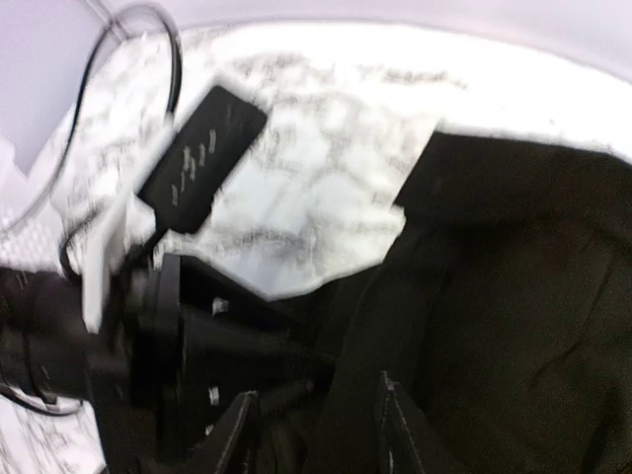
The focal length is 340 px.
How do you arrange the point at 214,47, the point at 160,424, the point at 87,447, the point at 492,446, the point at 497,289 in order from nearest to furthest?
the point at 160,424
the point at 492,446
the point at 497,289
the point at 87,447
the point at 214,47

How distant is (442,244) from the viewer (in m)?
0.15

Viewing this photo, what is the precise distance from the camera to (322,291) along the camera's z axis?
0.19 m

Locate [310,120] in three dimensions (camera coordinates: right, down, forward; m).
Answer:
(0.002, -0.087, 0.253)

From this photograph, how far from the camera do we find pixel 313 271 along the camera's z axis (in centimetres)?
20.3

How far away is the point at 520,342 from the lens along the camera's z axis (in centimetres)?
13.8

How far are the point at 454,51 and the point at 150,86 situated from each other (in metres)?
0.35

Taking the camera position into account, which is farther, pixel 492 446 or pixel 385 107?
pixel 385 107

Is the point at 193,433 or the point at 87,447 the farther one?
the point at 87,447

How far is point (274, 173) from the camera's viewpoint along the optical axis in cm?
24.2

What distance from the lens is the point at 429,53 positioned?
0.24 m

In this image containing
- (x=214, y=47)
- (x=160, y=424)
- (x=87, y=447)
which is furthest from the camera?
(x=214, y=47)

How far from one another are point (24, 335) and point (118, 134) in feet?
1.05

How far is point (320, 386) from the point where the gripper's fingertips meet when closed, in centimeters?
5.0

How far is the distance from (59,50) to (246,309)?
2.049 ft

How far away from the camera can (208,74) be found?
33.0 cm

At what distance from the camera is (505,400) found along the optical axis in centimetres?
13.0

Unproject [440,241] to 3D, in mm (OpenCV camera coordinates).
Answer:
(62, 3, 150)

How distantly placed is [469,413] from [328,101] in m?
0.23

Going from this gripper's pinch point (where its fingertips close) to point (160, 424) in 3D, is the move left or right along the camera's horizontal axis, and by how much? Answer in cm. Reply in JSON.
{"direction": "left", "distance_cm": 5.1}

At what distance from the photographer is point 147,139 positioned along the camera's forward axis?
0.32 metres

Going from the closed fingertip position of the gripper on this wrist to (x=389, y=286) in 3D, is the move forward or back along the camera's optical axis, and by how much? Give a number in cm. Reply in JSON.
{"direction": "forward", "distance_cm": 5.3}

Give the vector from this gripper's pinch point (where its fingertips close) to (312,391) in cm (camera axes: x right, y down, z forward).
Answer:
(0.1, 1.7, 4.5)

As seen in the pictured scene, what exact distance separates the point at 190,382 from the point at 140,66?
1.532 feet

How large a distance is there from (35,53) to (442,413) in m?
0.72

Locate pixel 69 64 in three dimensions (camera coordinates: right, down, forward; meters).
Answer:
(-0.441, -0.314, 0.468)

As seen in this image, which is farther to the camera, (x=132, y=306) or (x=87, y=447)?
(x=87, y=447)
